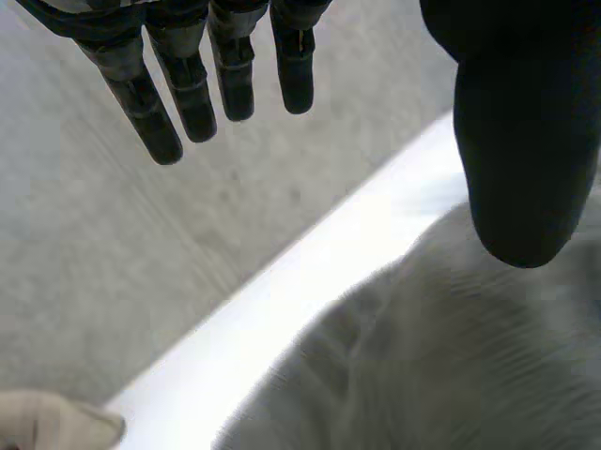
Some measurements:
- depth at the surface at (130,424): 45.2 cm
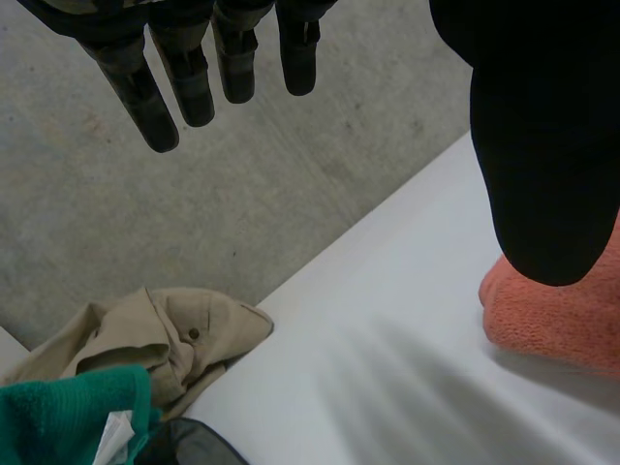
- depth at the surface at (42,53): 58.0 cm
